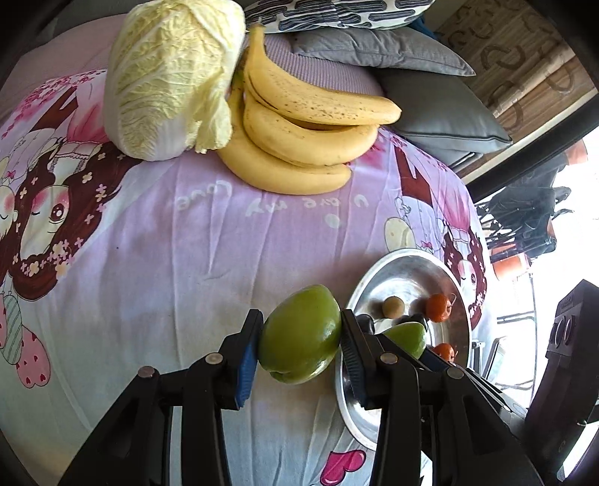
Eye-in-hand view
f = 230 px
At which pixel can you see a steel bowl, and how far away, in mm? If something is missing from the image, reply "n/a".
(404, 262), 243mm
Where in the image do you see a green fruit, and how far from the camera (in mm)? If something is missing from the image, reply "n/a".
(300, 333), 97mm
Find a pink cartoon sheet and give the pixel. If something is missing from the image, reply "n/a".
(187, 262)
